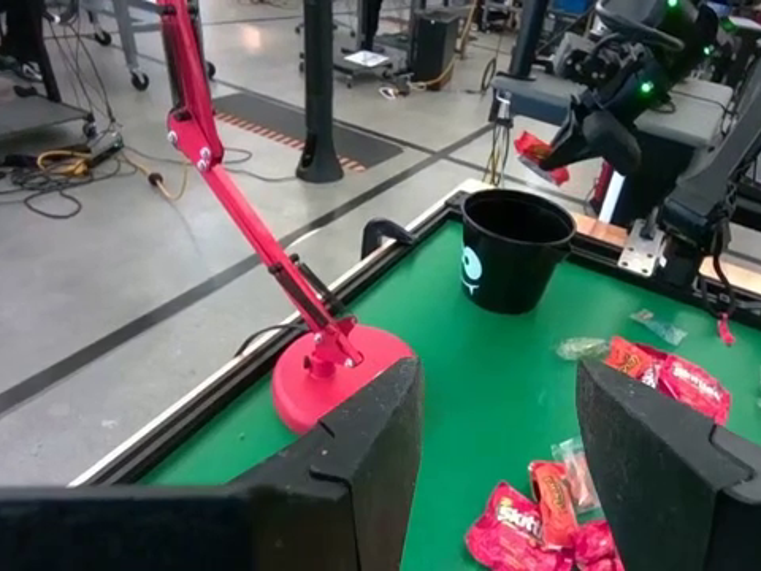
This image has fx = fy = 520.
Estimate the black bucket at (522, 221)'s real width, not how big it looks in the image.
12.3 cm
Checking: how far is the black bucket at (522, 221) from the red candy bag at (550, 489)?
38.5 cm
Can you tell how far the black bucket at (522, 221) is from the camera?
71.6 cm
